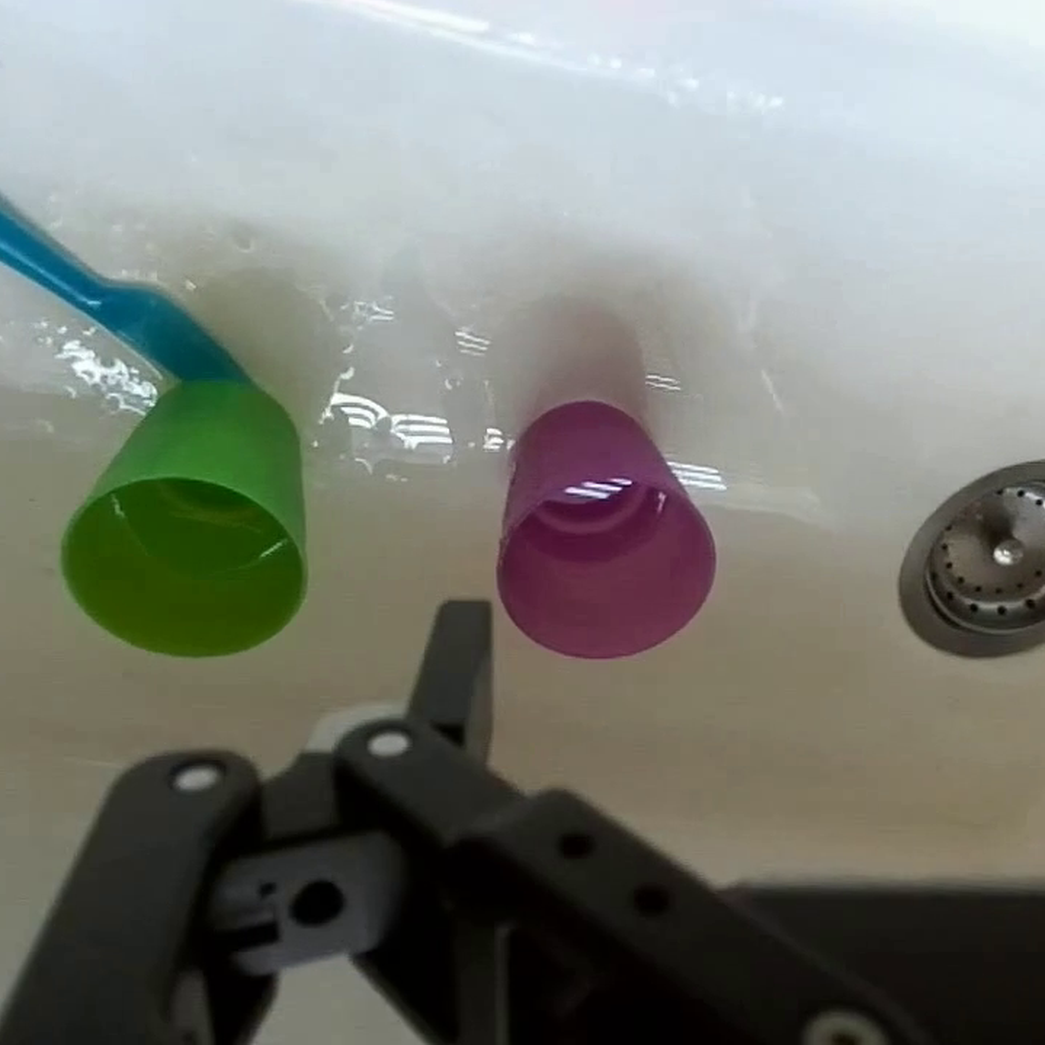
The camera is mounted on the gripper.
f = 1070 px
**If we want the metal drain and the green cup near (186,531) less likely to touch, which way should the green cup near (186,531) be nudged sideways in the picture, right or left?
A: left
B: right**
A

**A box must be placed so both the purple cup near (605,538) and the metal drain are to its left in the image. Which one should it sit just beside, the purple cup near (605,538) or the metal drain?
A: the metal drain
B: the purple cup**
A

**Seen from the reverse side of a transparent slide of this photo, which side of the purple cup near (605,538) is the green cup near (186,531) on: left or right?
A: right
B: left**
A

